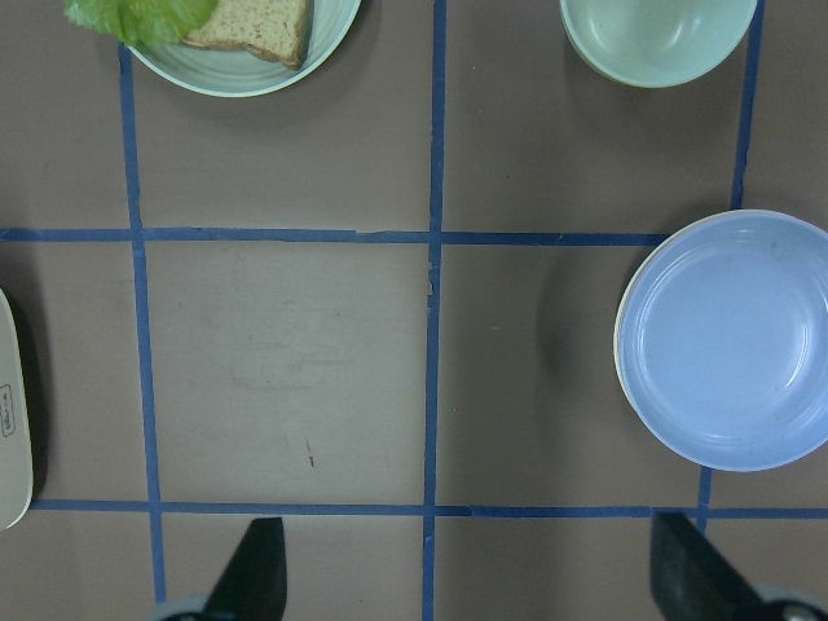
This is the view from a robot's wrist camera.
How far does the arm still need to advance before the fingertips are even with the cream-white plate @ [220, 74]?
323 mm.
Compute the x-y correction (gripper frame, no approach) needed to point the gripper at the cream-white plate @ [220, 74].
Left by 164 mm, up by 208 mm.
